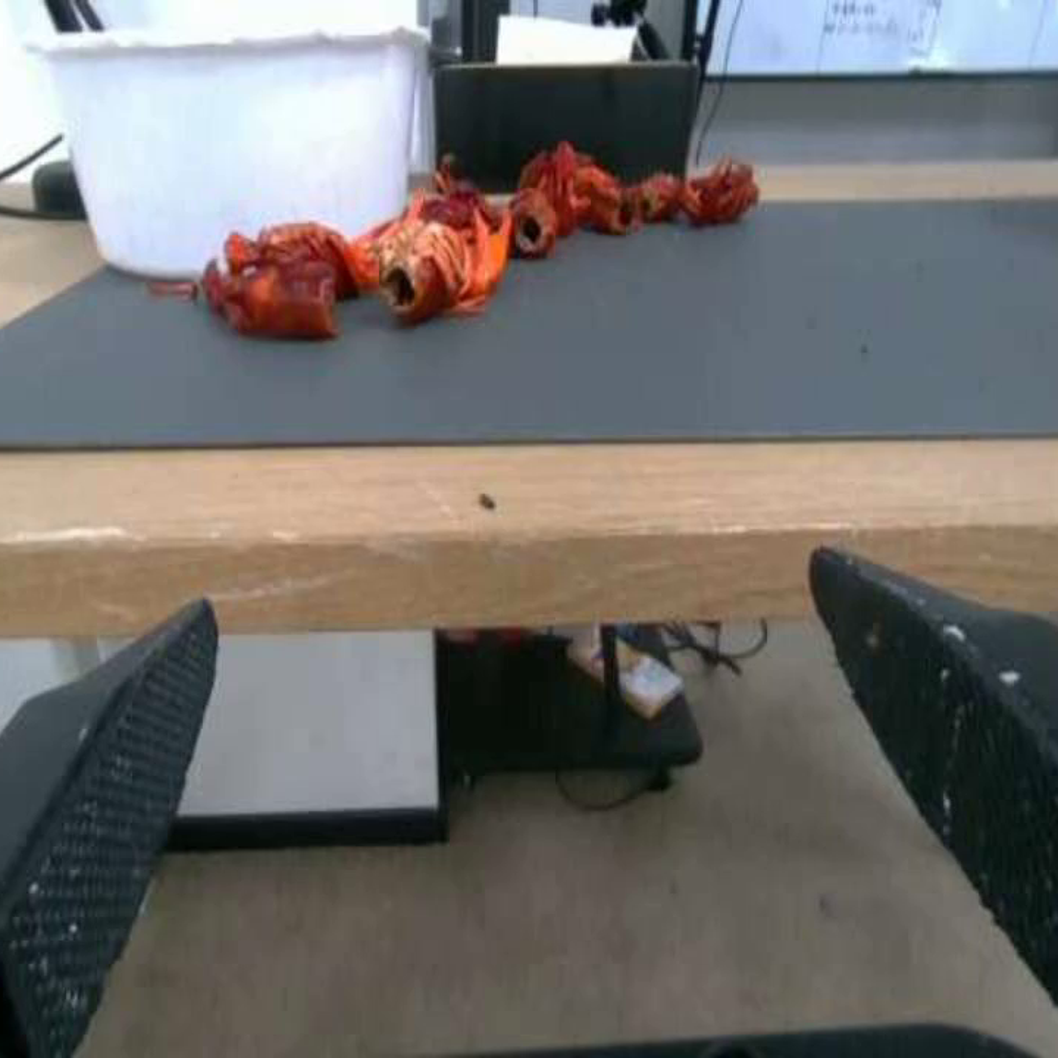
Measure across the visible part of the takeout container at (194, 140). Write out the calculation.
Actual size ≈ 18.4 cm
Edge pixels: (74, 163), (413, 101)
Size in pixels = sqrt((413 - 74)^2 + (163 - 101)^2) = 345 px
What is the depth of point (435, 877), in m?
1.091
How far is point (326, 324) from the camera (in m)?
0.297
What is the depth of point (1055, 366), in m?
0.258
